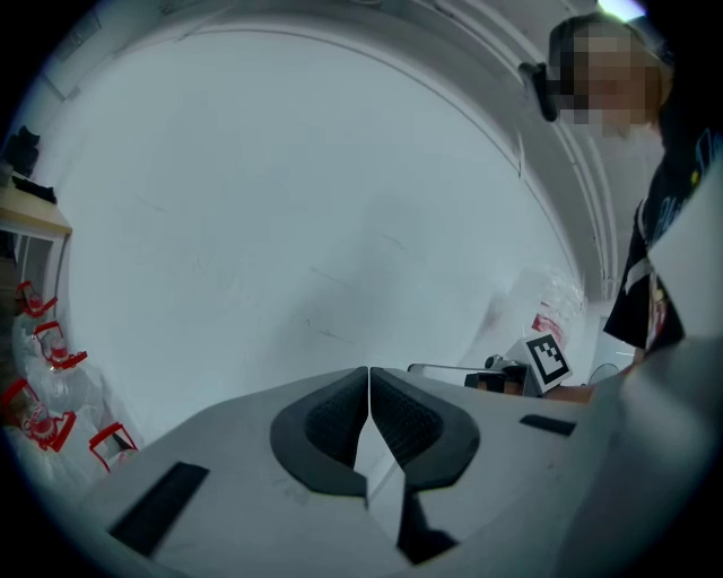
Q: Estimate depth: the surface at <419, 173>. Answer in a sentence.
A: It's 19.5 inches away.
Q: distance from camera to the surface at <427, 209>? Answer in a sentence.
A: The surface at <427, 209> sits about 19.5 inches away.
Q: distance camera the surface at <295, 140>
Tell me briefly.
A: Maybe 14.7 inches.
